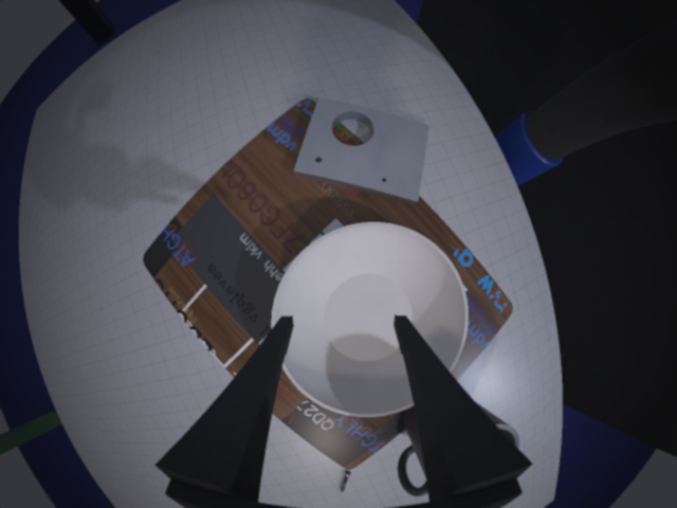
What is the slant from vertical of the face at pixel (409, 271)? 54°
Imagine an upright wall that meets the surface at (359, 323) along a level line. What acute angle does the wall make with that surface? 90°
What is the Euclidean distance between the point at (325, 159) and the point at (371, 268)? 4.8 inches
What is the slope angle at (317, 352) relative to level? 35°
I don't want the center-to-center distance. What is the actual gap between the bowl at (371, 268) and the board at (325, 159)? 1.8 inches
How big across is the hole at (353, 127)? 1.8 inches
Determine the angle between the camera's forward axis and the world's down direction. 5°
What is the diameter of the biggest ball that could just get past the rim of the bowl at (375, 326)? 6.8 inches
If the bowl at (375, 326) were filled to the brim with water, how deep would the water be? 1.6 inches
